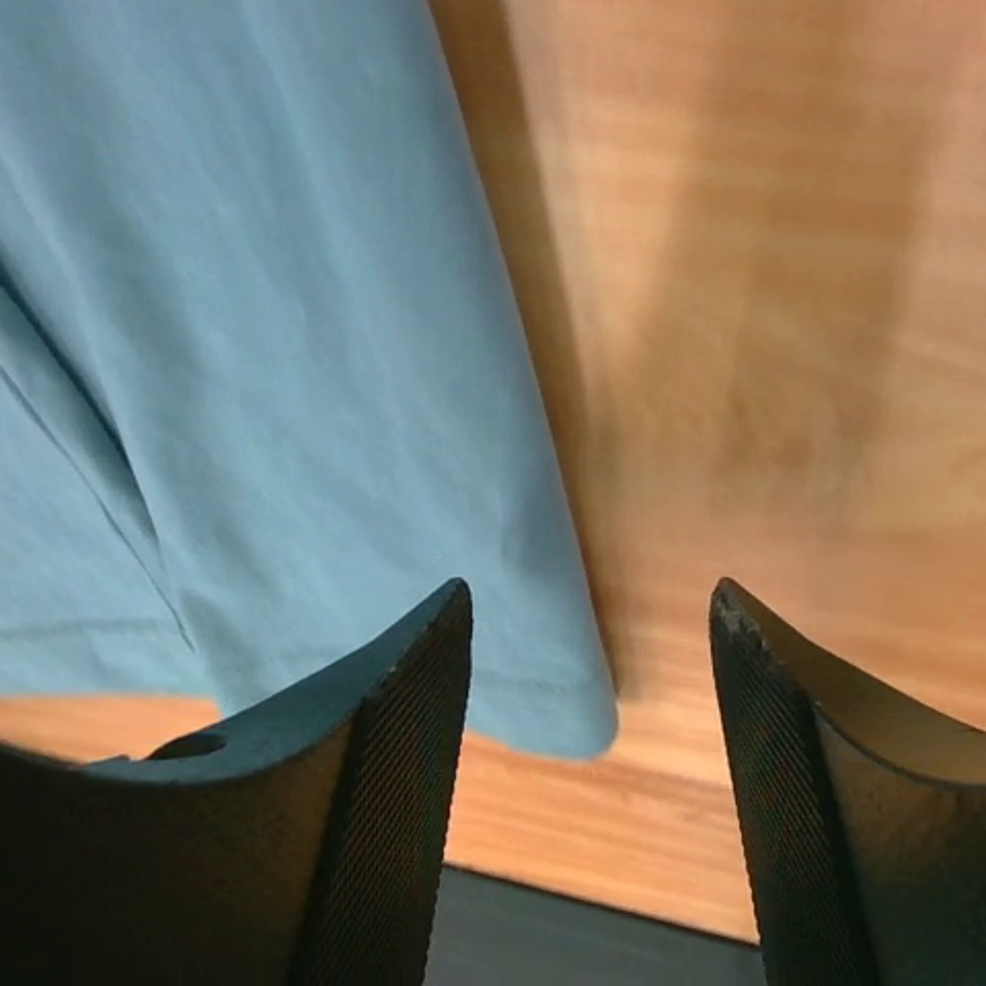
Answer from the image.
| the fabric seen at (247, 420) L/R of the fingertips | Left |
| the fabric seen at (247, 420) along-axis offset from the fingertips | 42 mm |
